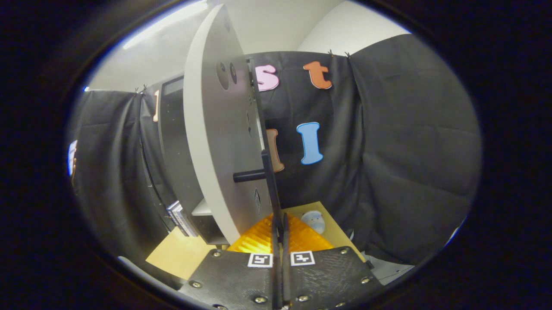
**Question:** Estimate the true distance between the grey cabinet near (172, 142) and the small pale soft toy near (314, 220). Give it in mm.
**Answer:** It comes to 775 millimetres.

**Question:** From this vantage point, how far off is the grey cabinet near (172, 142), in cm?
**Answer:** Approximately 43 centimetres.

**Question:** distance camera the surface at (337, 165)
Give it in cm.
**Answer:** Close to 87 centimetres.

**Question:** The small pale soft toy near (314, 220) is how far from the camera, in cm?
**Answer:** Around 66 centimetres.

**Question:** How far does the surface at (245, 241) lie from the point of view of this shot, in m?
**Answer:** I'd estimate 0.09 metres.

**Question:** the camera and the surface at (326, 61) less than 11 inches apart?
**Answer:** no

